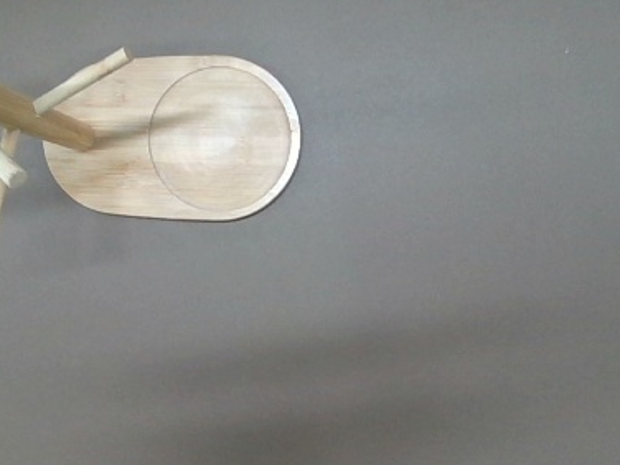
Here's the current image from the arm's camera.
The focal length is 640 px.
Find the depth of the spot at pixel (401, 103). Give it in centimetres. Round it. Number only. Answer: 55
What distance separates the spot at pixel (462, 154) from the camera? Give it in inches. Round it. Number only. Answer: 22
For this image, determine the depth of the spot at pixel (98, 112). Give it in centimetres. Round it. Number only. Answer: 53
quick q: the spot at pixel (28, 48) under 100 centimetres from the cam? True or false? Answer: True.
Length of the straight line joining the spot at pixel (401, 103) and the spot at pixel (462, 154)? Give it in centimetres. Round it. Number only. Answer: 7
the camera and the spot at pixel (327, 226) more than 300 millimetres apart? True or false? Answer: True.
